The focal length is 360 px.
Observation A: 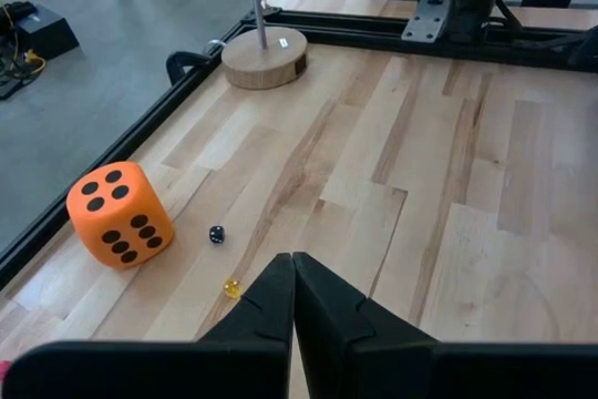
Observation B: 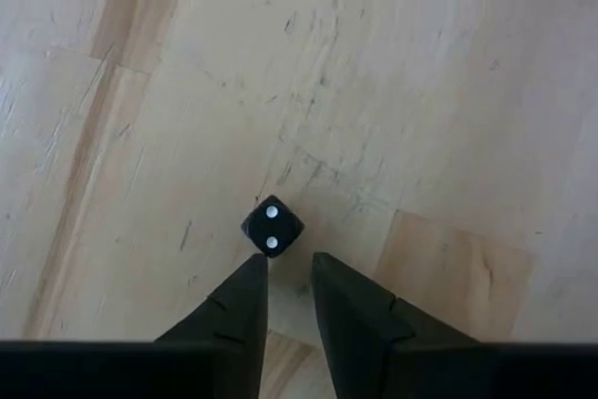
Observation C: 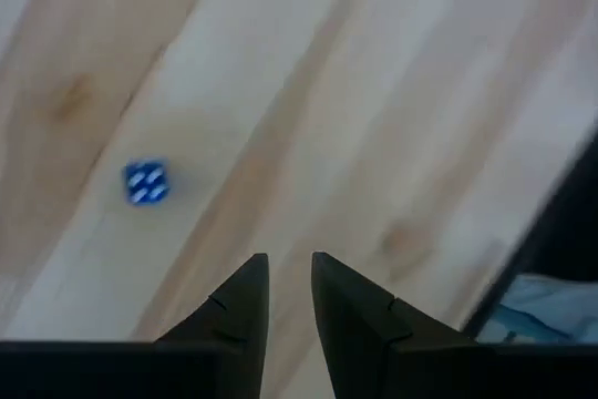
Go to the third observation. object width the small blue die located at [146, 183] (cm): 1.5
